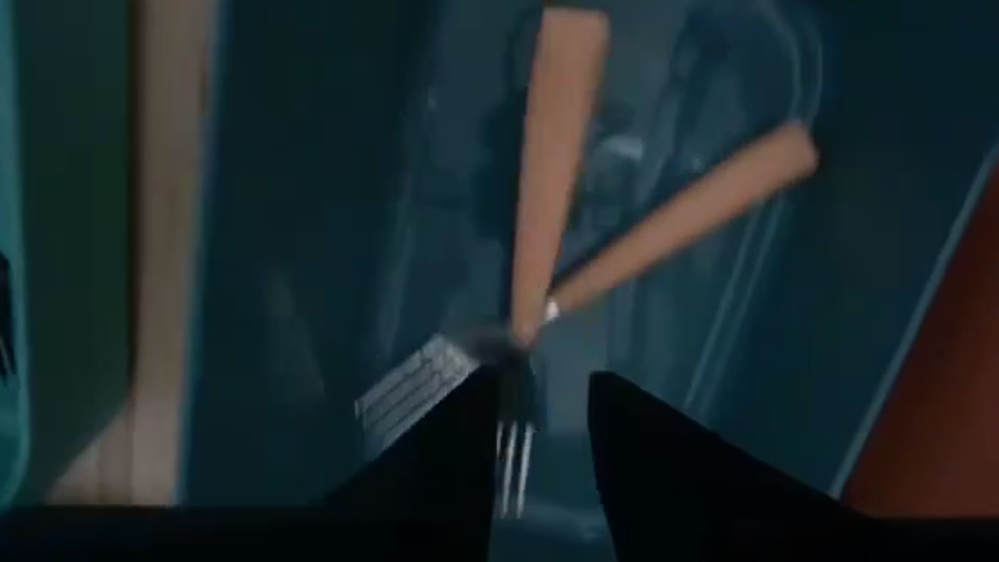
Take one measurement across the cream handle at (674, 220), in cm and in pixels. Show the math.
True size ≈ 1.9 cm
Endpoints: (664, 204), (688, 244)
Size in pixels = √((688 - 664)² + (244 - 204)²) = 47 px
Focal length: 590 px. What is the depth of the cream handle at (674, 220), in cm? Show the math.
Distance = focal length · true size / size in pixels = 590 · 1.9 / 47 = 23.9 cm
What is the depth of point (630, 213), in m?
0.23
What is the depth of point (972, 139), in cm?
15.6
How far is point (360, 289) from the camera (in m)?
0.23
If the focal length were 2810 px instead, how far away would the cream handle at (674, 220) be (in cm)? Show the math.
Distance = focal length · true size / size in pixels = 2810 · 1.9 / 47 = 113.6 cm
